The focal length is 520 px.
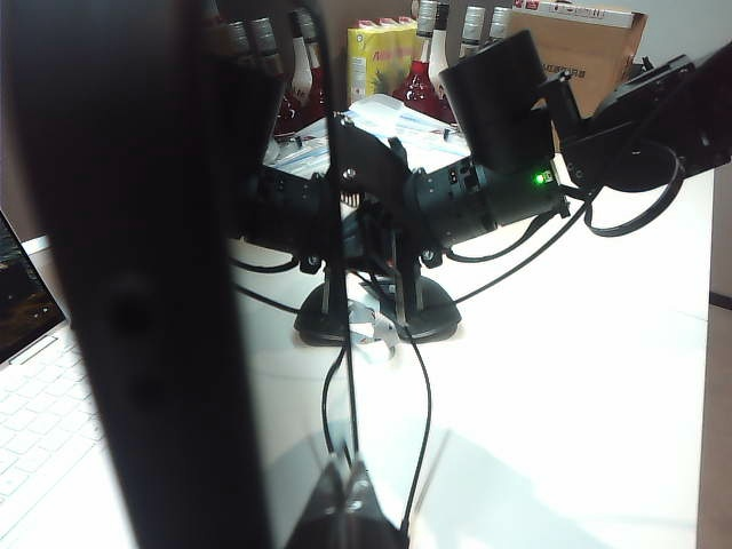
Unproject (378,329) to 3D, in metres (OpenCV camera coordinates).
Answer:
(0.002, 0.053, 0.502)

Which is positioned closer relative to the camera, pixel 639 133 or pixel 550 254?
pixel 639 133

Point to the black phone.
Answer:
(150, 286)

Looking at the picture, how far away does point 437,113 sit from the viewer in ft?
3.119

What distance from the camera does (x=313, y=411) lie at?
43.6cm

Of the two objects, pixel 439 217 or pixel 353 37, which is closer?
pixel 439 217

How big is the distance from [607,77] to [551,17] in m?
0.165

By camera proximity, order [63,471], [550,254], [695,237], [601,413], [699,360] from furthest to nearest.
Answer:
[695,237] → [550,254] → [699,360] → [601,413] → [63,471]

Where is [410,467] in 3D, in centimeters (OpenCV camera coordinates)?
(2.6, 14.6, 39.7)

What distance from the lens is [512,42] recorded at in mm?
307

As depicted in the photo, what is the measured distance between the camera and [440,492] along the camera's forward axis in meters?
0.381

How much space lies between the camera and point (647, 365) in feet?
1.745

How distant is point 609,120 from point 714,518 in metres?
1.305

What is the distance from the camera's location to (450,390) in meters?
0.473

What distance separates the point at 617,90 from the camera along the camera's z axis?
314 mm

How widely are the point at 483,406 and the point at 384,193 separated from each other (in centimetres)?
22.2

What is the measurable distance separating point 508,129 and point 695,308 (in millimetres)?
456

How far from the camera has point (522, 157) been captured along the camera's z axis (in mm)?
334
